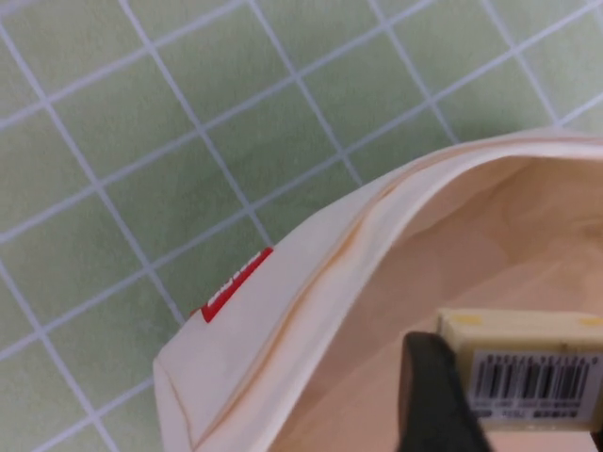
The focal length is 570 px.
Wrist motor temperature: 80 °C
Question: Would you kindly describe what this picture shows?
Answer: A pale, open fabric container with a small red tag lies on a green surface with a light grid of lines, while a blurry pale object with a dark and silvery patch is seen near the dark gripper parts at the lower right.

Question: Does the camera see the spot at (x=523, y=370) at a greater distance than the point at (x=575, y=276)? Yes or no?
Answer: No.

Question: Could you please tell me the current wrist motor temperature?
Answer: It is 80 °C.

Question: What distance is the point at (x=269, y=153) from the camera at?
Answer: 25.2cm.

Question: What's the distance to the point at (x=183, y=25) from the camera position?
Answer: 24.8cm.

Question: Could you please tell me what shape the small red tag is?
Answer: The red tag is a narrow rectangle.

